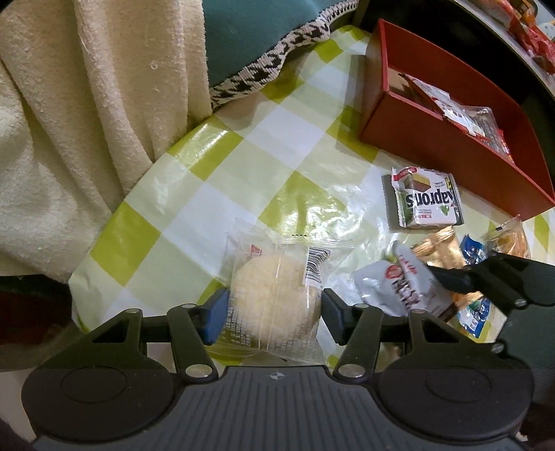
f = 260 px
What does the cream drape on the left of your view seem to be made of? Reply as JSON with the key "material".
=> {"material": "fabric"}
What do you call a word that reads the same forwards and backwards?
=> A palindrome
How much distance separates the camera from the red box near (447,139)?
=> about 0.19 m
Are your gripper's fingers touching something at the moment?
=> Yes, they are.
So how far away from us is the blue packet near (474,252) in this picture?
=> about 0.21 m
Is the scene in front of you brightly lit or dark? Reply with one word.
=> Bright
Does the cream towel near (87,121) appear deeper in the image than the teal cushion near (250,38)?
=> no
